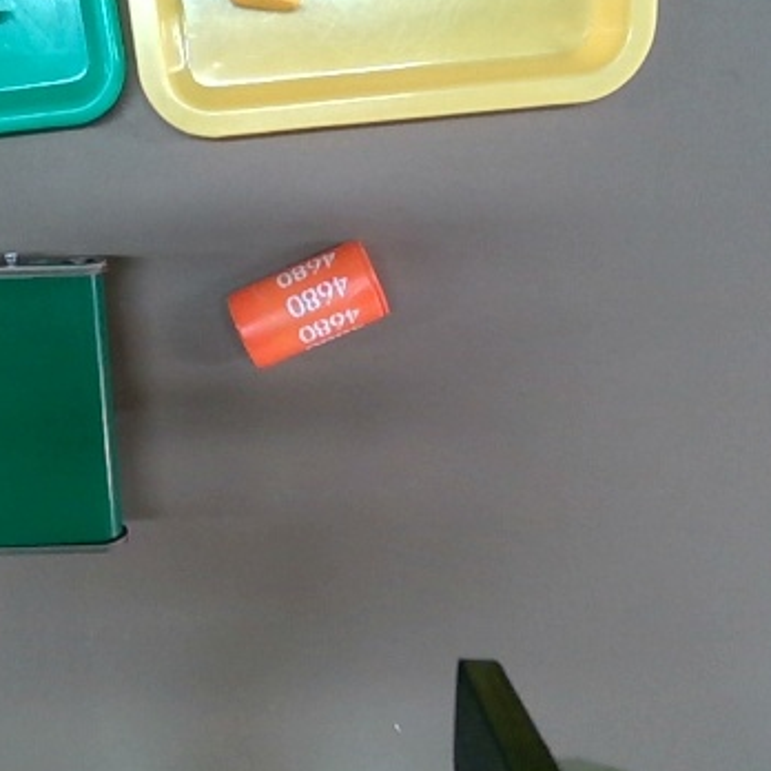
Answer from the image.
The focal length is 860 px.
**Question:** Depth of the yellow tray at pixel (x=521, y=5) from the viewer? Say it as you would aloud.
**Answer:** Forty-five centimetres

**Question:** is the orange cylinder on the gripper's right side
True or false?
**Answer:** True

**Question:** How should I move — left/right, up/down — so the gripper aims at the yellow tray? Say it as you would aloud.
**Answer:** Right by fifteen centimetres; up by twenty-two centimetres

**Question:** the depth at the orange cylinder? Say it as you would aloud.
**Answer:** Forty-six centimetres

